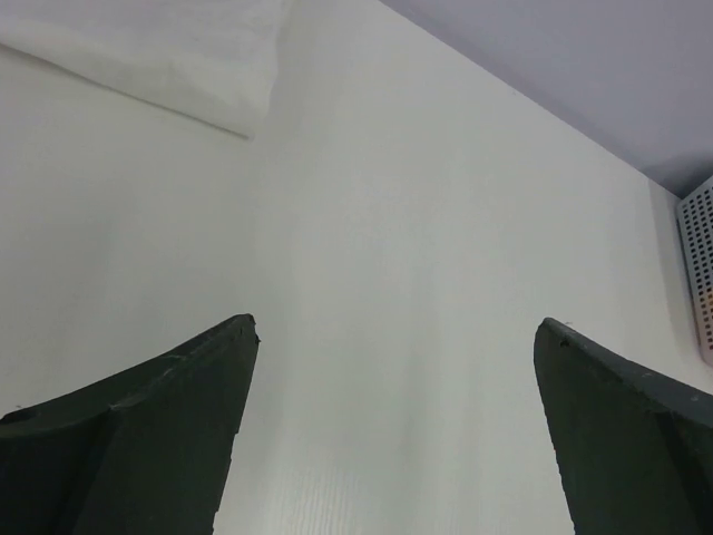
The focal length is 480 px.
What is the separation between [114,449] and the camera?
0.079 metres

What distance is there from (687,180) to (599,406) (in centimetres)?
86.6

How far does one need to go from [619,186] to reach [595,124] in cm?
10.1

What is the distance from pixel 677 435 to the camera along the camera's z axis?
70 mm

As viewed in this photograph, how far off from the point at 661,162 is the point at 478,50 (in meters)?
0.376

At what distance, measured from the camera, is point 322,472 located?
0.351 meters

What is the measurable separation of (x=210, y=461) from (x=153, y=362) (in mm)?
29

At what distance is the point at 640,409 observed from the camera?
8.0cm

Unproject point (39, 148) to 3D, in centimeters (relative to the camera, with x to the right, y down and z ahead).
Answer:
(-21.1, -7.9, 33.4)

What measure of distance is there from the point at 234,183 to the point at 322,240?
8.5cm

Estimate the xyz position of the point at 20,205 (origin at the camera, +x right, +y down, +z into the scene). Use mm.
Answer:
(-212, -39, 318)

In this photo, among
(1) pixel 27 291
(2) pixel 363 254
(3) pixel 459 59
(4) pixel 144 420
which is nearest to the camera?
(4) pixel 144 420

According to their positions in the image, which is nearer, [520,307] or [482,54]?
[520,307]

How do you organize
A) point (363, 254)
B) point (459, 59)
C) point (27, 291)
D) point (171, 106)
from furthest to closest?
point (459, 59)
point (363, 254)
point (171, 106)
point (27, 291)

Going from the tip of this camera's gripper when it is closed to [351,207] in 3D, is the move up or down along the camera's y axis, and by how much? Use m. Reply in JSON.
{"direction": "up", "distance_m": 0.074}

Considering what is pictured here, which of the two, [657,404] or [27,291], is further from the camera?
[27,291]

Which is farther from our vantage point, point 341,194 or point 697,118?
point 697,118

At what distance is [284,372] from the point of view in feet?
1.189

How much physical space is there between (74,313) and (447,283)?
0.308 meters

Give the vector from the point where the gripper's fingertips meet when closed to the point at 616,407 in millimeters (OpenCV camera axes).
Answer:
(40, 8, -59)

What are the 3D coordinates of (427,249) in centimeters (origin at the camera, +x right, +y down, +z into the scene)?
(7.0, -1.8, 47.0)

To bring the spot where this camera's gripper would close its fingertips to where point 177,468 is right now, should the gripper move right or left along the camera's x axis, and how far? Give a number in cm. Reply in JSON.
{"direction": "left", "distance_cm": 4.7}

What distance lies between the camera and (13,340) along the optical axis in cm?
29.3

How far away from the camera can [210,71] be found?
0.372 metres

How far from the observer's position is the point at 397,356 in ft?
1.351

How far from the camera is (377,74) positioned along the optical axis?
519 mm

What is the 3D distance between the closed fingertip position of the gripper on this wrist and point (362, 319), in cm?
26.1
